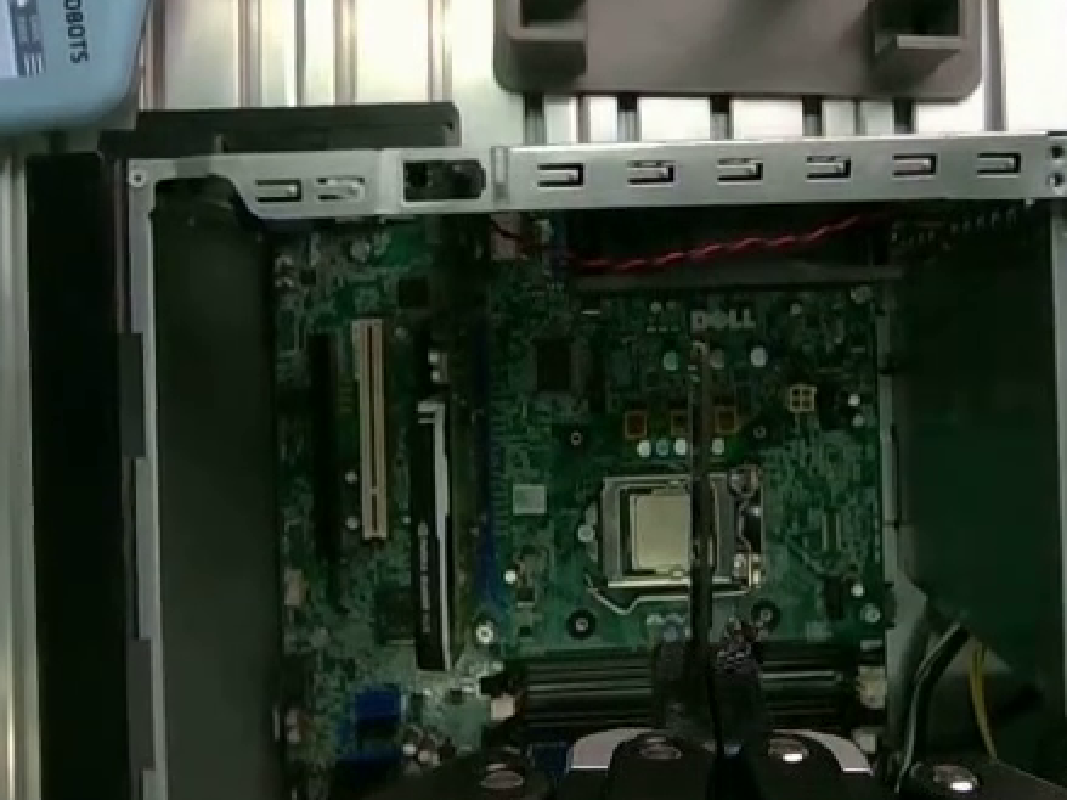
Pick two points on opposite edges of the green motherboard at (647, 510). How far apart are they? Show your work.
Physical size ≈ 24.2 cm
Edges: (283, 518), (881, 506)
Apparent size = √((881 − 283)² + (518 − 506)²) = 598 px
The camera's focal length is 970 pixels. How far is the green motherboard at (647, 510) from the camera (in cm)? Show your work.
Depth = focal length × physical size / apparent size = 970 × 24.2 / 598 = 39.3 cm
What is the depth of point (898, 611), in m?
0.403
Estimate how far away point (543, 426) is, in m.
0.391
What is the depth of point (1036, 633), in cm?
27.3
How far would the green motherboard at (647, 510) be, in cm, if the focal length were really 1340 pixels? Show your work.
Depth = focal length × physical size / apparent size = 1340 × 24.2 / 598 = 54.2 cm
